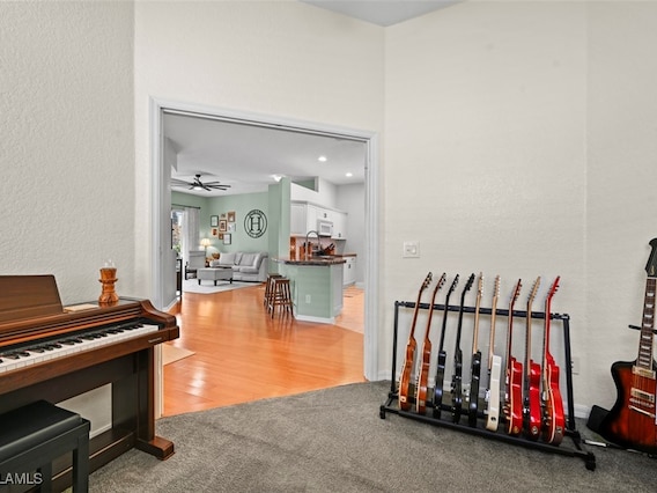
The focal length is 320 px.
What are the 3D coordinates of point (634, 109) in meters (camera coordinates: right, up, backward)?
(1.76, 0.79, -1.80)

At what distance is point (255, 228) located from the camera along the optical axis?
9.77m

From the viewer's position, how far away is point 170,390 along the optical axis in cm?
244

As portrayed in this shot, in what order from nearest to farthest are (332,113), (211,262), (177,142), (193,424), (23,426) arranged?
(23,426), (193,424), (332,113), (177,142), (211,262)

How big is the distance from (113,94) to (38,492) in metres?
1.93

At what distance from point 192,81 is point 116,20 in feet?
1.60

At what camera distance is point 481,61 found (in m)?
2.28

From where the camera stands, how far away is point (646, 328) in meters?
1.60

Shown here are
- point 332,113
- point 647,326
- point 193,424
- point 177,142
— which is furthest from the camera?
point 177,142

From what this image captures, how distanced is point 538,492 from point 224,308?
4.94m

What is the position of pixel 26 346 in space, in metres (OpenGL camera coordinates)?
(-1.16, -0.38, -1.24)

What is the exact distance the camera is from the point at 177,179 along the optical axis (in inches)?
316

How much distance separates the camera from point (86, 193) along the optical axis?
176 centimetres

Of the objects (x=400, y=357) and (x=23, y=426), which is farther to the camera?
(x=400, y=357)

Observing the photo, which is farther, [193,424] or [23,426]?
[193,424]

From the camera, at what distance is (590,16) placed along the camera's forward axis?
198cm

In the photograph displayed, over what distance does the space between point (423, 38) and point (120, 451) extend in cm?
334

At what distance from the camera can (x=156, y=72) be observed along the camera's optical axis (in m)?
2.05

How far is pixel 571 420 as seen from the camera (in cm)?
177

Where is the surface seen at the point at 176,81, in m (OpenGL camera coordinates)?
(-1.00, 1.08, -2.09)

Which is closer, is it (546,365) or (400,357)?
(546,365)

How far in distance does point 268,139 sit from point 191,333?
302 centimetres

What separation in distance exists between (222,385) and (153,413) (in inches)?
32.3
